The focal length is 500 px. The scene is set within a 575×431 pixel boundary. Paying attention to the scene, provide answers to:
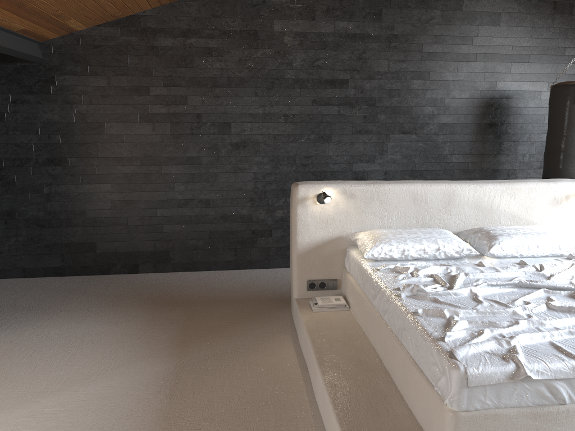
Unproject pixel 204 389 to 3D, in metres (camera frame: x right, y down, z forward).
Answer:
(-0.50, 1.06, 3.01)

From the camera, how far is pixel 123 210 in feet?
16.6

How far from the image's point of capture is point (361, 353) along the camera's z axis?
3.05 metres

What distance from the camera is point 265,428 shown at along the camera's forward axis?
2643 millimetres

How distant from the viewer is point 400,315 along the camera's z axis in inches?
105

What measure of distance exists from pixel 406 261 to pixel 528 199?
1308mm

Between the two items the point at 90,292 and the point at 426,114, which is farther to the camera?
the point at 426,114

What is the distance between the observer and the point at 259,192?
17.1 feet

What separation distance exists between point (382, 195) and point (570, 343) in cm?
186

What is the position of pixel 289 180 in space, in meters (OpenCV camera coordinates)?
(0.02, -0.35, 5.24)

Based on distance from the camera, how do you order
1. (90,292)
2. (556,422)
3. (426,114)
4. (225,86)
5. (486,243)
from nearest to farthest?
(556,422) < (486,243) < (90,292) < (225,86) < (426,114)

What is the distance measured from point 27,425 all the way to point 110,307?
1.66 meters

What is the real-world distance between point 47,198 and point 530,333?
4445mm

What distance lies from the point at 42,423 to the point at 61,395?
0.27 m

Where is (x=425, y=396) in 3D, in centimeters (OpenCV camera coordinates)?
(63, 84, 229)

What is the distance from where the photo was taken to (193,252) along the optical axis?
17.2 ft

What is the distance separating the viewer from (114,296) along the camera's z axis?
457 cm

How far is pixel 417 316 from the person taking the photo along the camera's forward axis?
2.53 metres

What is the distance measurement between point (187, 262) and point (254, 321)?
4.98 feet

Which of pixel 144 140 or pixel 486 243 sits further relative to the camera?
pixel 144 140

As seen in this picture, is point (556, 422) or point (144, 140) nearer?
point (556, 422)

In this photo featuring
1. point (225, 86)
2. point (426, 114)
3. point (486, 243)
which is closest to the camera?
point (486, 243)

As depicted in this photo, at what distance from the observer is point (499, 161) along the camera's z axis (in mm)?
5523
